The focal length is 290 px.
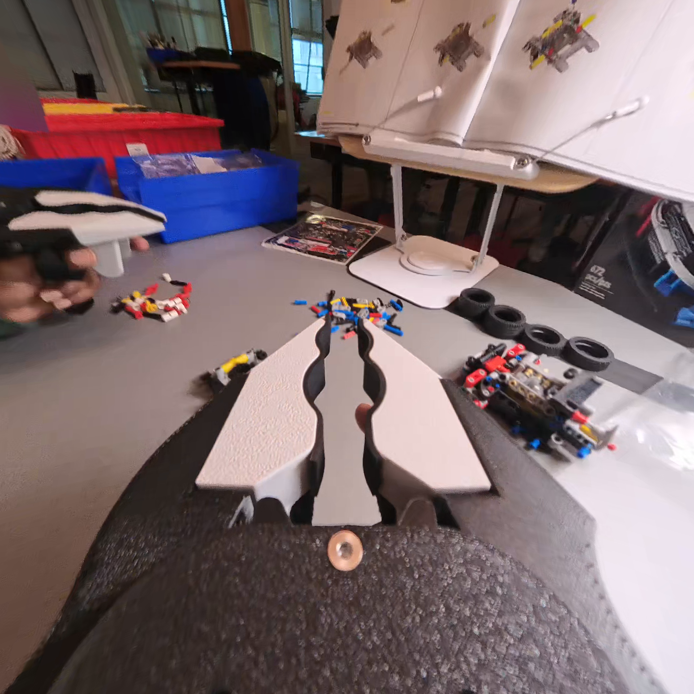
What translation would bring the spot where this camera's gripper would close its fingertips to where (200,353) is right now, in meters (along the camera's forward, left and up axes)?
(0.150, 0.153, -0.021)

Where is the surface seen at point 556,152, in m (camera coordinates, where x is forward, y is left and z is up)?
(0.274, -0.197, 0.183)

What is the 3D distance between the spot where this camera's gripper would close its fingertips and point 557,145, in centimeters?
29.0

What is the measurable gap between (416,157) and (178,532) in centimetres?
41.5

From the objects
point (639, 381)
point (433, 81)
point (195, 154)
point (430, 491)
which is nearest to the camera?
point (430, 491)

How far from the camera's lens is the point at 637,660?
42 mm

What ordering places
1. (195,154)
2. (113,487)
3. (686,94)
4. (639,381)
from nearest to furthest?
(113,487), (686,94), (639,381), (195,154)

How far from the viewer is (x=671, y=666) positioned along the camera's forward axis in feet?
0.476

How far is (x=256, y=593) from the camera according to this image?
0.147 ft

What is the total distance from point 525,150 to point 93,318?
499mm

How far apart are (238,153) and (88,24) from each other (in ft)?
25.332

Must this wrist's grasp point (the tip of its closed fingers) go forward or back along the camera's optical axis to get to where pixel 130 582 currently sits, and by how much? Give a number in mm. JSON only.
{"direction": "back", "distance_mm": 104}

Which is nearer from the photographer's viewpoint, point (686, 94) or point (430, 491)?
point (430, 491)

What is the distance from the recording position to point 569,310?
39.1 centimetres

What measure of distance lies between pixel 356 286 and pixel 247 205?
0.297m

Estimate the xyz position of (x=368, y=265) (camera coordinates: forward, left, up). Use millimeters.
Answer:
(462, -34, 129)

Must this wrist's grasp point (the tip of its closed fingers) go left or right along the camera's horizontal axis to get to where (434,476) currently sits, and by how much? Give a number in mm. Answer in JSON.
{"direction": "right", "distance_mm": 20}

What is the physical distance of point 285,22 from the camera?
4.440 m

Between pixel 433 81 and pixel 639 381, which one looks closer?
pixel 639 381

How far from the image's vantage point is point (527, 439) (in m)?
0.237

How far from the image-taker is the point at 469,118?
0.309m

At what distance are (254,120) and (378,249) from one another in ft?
12.070

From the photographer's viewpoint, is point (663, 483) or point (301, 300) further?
point (301, 300)

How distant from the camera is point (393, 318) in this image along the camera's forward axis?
1.165 ft

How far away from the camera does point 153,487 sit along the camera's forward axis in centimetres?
6.3

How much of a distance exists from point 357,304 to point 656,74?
0.325 m

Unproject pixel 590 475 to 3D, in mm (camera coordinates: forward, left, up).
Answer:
(219, -182, -96)
